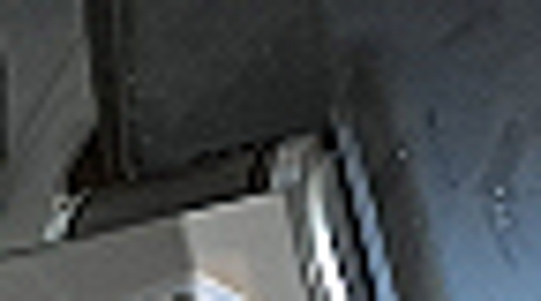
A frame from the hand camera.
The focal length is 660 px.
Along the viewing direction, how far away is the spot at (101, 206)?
400 mm
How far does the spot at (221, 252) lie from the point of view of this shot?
283 mm
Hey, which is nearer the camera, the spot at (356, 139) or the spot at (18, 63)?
the spot at (356, 139)
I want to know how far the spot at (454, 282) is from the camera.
394 mm
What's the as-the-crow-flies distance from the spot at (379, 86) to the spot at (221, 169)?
118 mm
